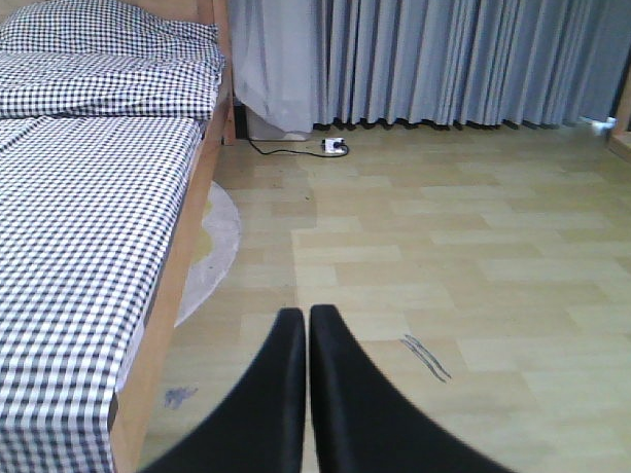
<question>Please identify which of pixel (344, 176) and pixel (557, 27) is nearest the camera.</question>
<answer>pixel (344, 176)</answer>
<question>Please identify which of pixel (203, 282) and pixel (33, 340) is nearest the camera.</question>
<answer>pixel (33, 340)</answer>
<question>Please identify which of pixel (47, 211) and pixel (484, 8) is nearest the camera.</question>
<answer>pixel (47, 211)</answer>
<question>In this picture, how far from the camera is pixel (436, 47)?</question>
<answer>2.44 metres</answer>
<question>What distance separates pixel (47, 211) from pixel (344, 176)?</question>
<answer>1.33 metres</answer>
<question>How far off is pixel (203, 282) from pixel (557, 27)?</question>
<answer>2.31 metres</answer>
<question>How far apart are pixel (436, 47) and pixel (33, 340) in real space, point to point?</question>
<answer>2.24 metres</answer>
